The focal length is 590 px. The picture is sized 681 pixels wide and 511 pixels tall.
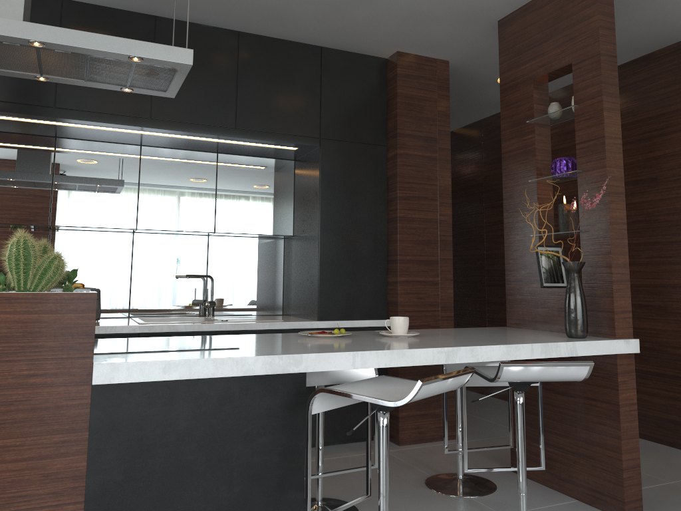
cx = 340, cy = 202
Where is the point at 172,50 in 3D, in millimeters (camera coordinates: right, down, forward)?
(-620, -564, 2170)

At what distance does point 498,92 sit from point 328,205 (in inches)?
77.2

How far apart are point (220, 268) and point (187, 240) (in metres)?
0.30

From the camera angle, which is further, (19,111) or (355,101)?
(355,101)

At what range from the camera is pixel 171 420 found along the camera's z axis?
1968 millimetres

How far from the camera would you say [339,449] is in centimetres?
355

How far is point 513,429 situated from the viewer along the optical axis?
285cm

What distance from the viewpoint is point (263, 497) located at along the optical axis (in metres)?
2.06

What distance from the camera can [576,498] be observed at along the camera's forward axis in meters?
2.75

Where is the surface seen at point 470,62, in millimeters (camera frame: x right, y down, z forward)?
(921, -998, 4163)

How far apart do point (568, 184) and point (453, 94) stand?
3.84 ft

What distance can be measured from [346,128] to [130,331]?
1.82 meters

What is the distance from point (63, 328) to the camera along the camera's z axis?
1711 millimetres

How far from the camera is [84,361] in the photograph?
1.72 metres

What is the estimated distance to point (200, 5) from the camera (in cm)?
334

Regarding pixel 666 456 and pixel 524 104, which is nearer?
pixel 524 104

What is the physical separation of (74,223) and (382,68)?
7.35 ft

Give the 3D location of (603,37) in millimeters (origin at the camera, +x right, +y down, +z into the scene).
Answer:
(1255, -789, 2804)

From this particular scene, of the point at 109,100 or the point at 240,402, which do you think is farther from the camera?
the point at 109,100

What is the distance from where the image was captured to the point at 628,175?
407 centimetres

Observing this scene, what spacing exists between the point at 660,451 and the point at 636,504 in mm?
1226

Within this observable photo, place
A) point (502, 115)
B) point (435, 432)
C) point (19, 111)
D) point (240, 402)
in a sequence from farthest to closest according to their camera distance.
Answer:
point (435, 432) → point (502, 115) → point (19, 111) → point (240, 402)

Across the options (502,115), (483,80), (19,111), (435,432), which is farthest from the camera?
(483,80)
